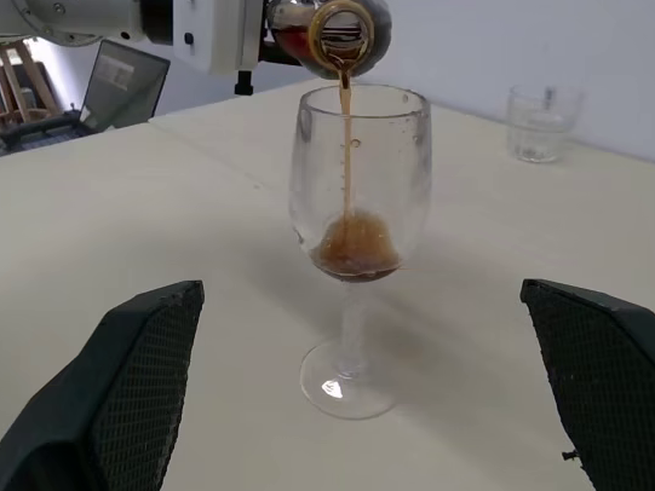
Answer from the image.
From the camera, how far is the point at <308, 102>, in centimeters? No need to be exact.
Estimated at 22 centimeters.
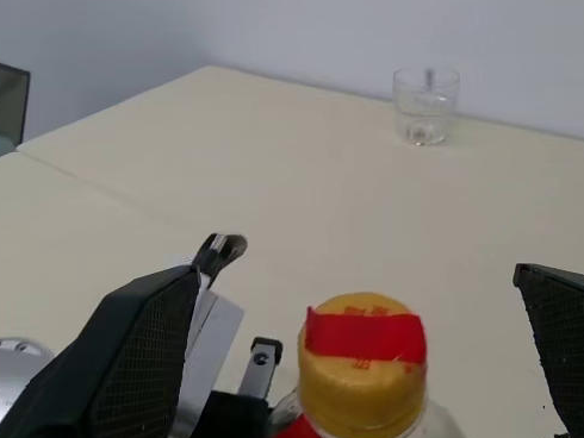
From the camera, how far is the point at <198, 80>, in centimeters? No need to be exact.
Estimated at 85 centimeters.
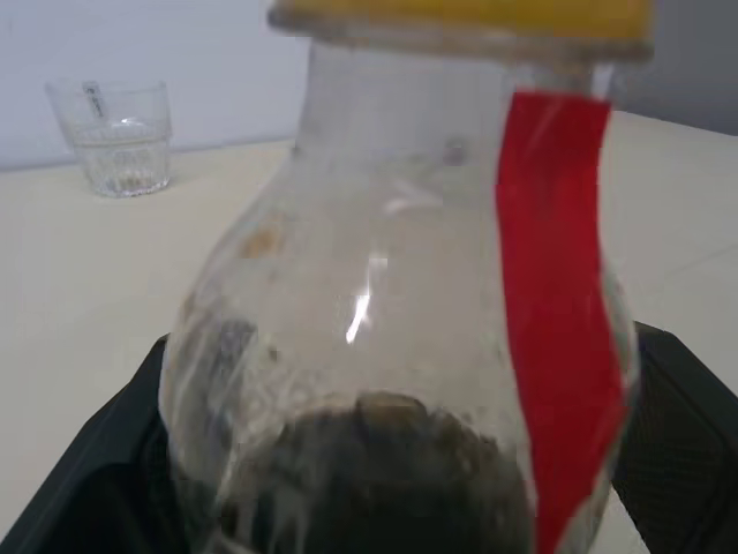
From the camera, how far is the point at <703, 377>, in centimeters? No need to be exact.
Estimated at 7 centimeters.
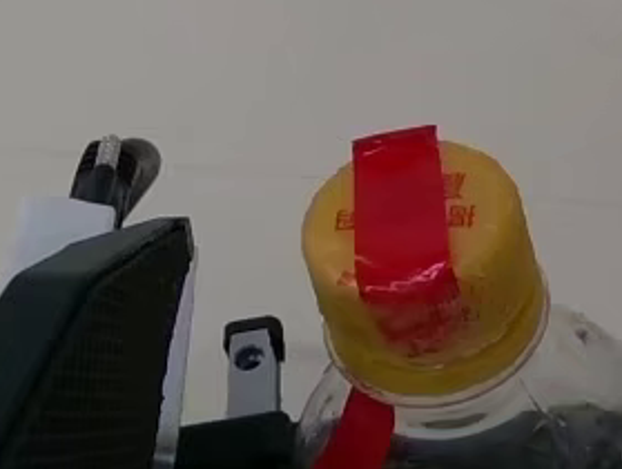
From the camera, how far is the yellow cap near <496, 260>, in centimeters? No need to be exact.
Estimated at 10 centimeters.
